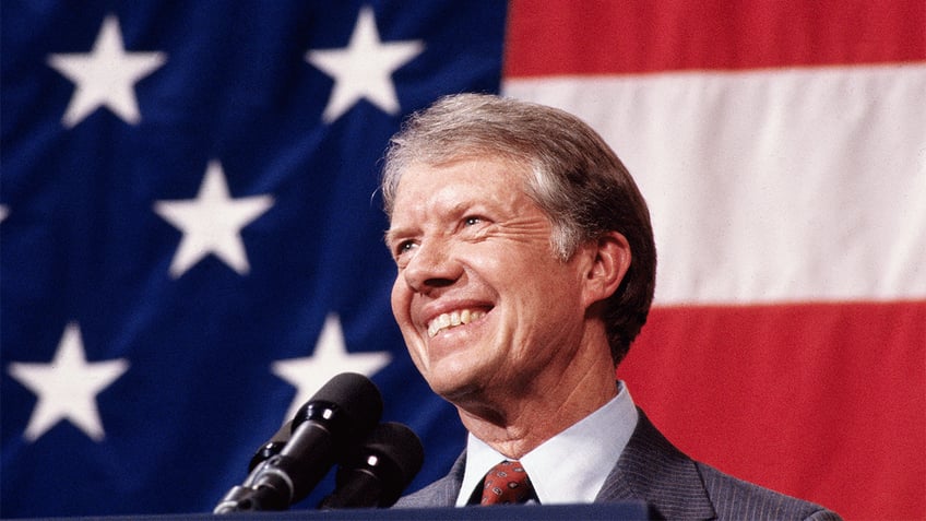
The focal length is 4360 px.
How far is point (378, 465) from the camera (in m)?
3.78
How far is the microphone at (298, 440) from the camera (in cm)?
356.5
